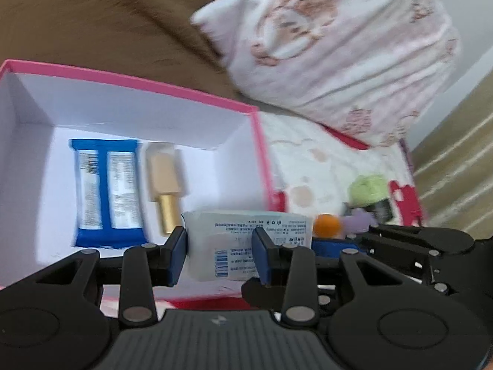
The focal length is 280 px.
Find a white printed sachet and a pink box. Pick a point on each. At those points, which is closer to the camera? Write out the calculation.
White printed sachet: pixel (237, 244), depth ≈ 14.8 cm
Pink box: pixel (125, 82), depth ≈ 25.4 cm
Depths: 14.8 < 25.4
Closer to the camera: white printed sachet
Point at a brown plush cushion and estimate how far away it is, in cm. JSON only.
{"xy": [65, 6], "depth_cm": 22.2}
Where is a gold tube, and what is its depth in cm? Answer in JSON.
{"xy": [164, 188], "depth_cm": 30.1}
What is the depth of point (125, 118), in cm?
30.2
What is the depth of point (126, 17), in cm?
25.7
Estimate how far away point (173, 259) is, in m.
0.108
